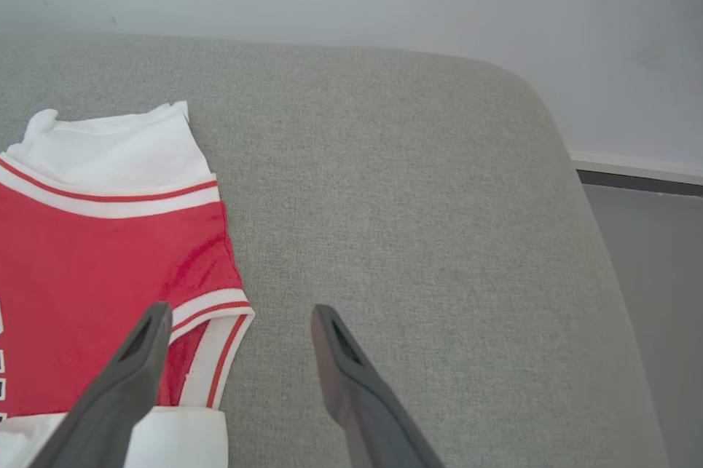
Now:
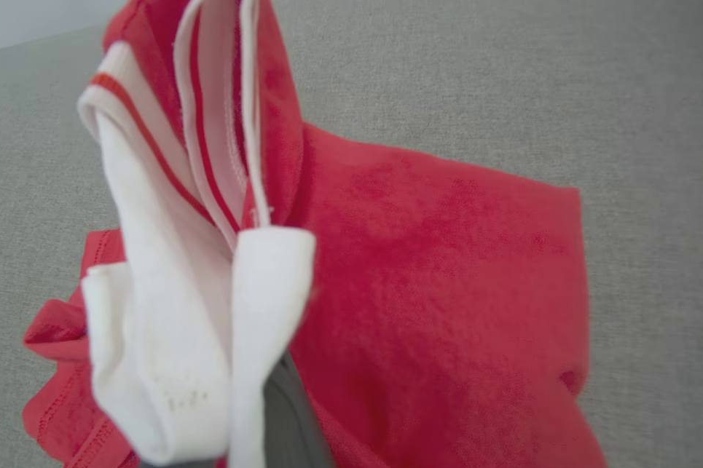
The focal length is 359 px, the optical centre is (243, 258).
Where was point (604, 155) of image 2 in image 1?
[271, 220]
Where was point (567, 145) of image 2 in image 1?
[249, 212]
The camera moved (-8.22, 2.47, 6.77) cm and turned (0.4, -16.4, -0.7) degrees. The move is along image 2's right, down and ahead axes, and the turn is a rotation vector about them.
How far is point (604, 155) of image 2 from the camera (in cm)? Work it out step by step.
Match in image 1: (271, 220)
Lens distortion: too large to triangulate
Depth ≈ 16.0 cm
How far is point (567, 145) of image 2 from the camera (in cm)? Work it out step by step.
Match in image 1: (249, 212)
Lens distortion: too large to triangulate
Depth ≈ 16.6 cm
